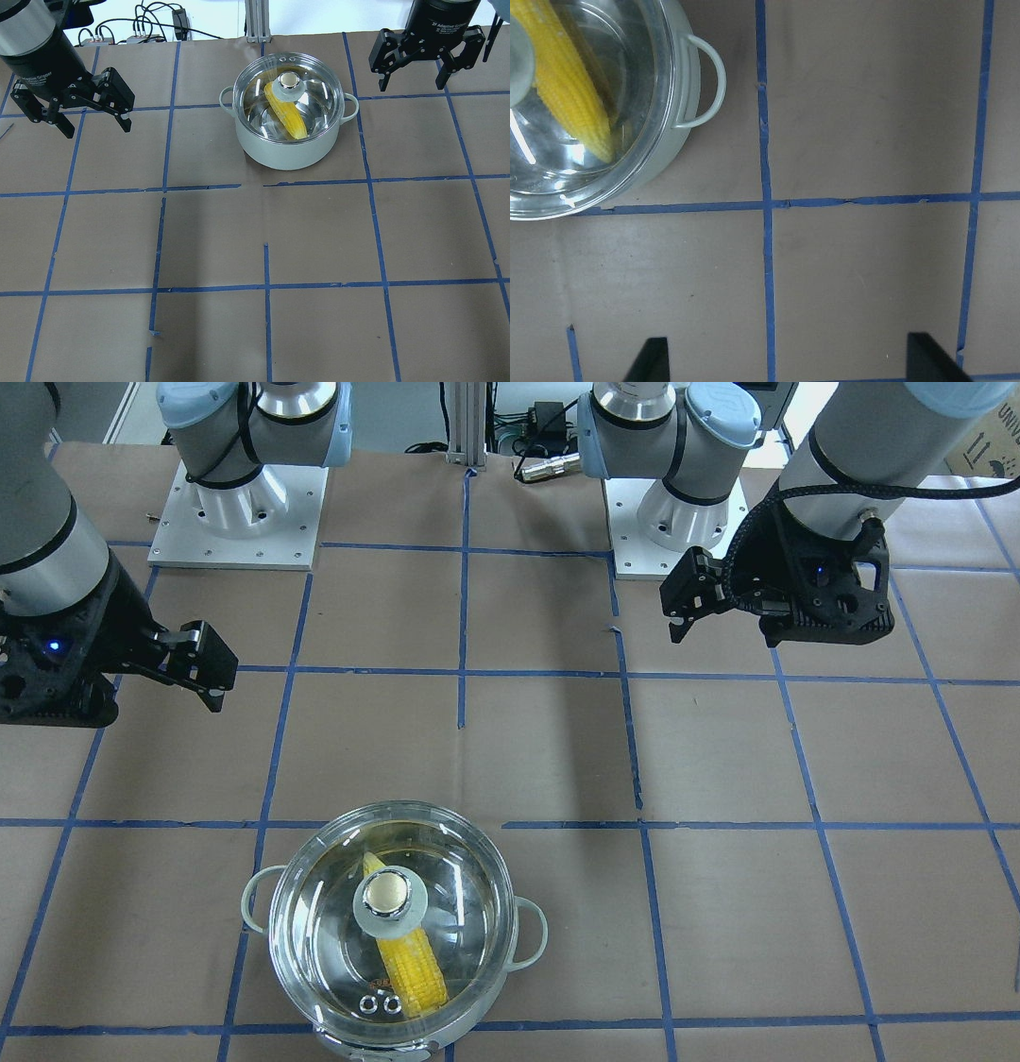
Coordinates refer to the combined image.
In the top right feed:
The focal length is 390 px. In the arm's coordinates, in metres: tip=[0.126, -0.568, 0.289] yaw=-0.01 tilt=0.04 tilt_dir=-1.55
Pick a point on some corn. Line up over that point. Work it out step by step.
Corn: at (570, 76)
Where the gripper would land: (766, 213)
Gap right in the image ≈ -0.163 m
Gap up in the image ≈ 0.139 m
Image right, in the arm's axes = (cos(yaw), sin(yaw)) = (cos(-0.01), sin(-0.01)) = (1.000, -0.010)
Image up, in the arm's axes = (-sin(yaw), cos(yaw)) = (0.010, 1.000)
Move = gap right × image right + gap up × image up = -0.163 × (1.000, -0.010) + 0.139 × (0.010, 1.000) = (-0.162, 0.141) m
Target = tip + move = (0.126, -0.568) + (-0.162, 0.141) = (-0.036, -0.427) m
Length of the move = √((-0.162)² + 0.141²) = 0.215 m
Lined up to begin with (within 0.02 m)? 0.215 ≥ 0.02, so no
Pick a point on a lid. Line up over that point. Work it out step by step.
Lid: at (536, 164)
Where the gripper would land: (766, 213)
Gap right in the image ≈ -0.220 m
Gap up in the image ≈ 0.065 m
Image right, in the arm's axes = (cos(yaw), sin(yaw)) = (cos(-0.01), sin(-0.01)) = (1.000, -0.010)
Image up, in the arm's axes = (-sin(yaw), cos(yaw)) = (0.010, 1.000)
Move = gap right × image right + gap up × image up = -0.220 × (1.000, -0.010) + 0.065 × (0.010, 1.000) = (-0.219, 0.067) m
Target = tip + move = (0.126, -0.568) + (-0.219, 0.067) = (-0.093, -0.501) m
Length of the move = √((-0.219)² + 0.067²) = 0.229 m
Lined up to begin with (within 0.02 m)? 0.229 ≥ 0.02, so no
